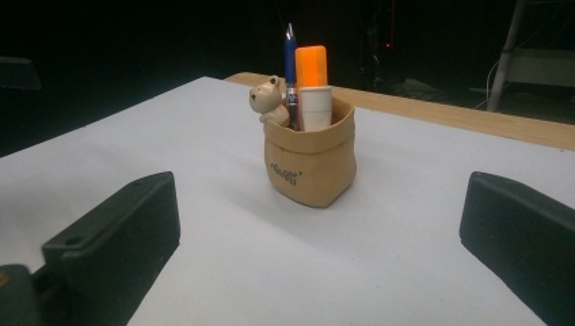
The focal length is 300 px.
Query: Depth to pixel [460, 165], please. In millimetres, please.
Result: 283 millimetres
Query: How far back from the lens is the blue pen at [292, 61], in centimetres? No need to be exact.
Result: 26 centimetres
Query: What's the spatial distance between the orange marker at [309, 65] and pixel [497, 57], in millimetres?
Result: 1576 millimetres
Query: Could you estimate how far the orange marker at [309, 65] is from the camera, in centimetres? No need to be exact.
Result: 25 centimetres
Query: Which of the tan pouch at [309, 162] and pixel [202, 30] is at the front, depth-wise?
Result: the tan pouch at [309, 162]
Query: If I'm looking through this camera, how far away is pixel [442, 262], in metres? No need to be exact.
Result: 0.20 metres
